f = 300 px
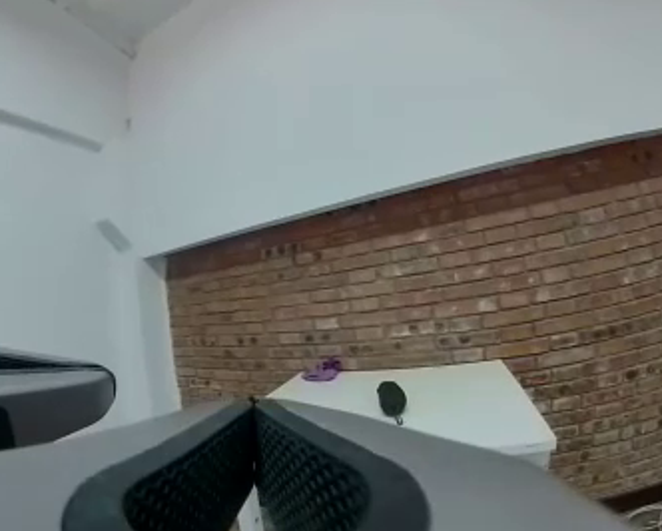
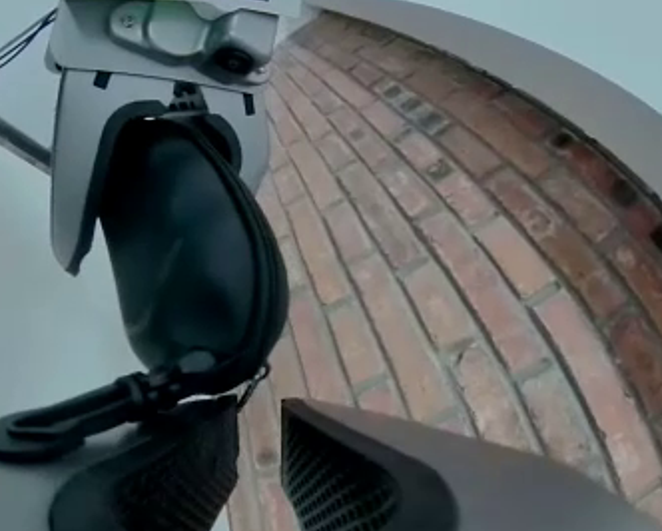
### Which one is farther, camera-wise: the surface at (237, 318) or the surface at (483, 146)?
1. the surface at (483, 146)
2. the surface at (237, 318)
1

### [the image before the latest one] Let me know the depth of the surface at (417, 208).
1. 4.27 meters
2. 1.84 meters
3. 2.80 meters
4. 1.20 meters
4

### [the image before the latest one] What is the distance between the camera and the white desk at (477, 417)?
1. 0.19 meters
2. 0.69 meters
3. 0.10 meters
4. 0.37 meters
2

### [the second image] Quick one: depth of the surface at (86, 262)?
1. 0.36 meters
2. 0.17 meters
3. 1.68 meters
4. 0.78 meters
1

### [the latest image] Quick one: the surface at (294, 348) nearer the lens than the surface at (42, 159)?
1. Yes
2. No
1

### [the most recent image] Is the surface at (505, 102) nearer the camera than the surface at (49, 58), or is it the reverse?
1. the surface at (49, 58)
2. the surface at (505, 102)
1

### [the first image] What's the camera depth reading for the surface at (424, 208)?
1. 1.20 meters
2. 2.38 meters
1

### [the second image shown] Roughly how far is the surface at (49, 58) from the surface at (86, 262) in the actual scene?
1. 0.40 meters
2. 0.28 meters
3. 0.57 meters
1

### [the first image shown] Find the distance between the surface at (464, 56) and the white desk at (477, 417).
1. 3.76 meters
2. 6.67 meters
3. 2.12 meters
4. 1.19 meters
4

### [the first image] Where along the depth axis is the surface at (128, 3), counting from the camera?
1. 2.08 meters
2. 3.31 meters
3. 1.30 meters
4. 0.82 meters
3

